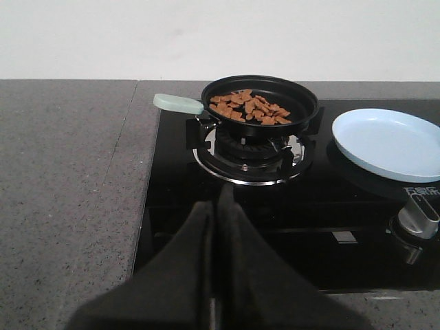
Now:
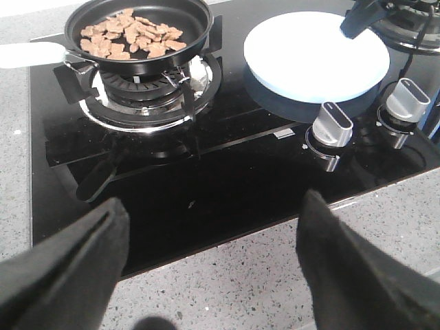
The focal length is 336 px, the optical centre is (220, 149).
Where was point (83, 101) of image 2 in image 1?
[195, 150]
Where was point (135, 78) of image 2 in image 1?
[242, 140]
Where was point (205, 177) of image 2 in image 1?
[288, 234]
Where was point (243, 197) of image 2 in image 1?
[321, 260]
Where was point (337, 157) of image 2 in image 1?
[420, 248]
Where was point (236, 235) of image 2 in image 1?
hidden
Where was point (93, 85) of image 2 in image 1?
[207, 140]
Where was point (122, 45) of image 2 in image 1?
[240, 113]
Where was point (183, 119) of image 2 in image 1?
[275, 181]
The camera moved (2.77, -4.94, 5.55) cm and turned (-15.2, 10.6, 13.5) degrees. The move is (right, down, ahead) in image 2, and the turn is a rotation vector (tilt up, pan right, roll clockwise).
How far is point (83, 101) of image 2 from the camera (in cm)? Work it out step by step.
Match in image 1: (195, 150)
Lens distortion: small
Corrected for the turn = (195, 150) rotated by (15.2, -10.6, -13.5) degrees = (119, 72)
Disparity in x = 119 − 83 = 36 px
Pixels from centre = 119 − 220 = -101 px
Depth = (focal length × move right − pixels from centre × move ahead) / disparity = (336 × 2.77 − (-101) × 5.55) / 36 = (930.72 − (-560.55)) / 36 = 1491.27 / 36 = 41.4 cm
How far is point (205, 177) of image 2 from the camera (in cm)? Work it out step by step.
Match in image 1: (288, 234)
Lens distortion: small
Corrected for the turn = (288, 234) rotated by (15.2, -10.6, -13.5) degrees = (231, 133)
Disparity in y = 133 − 177 = -44 px
Pixels from centre = 133 − 149 = -16 px
Depth = (focal length × move down − pixels from centre × move ahead) / disparity = (336 × (-4.94) − (-16) × 5.55) / (-44) = (-1659.84 − (-88.8)) / (-44) = -1571.04 / (-44) = 35.7 cm
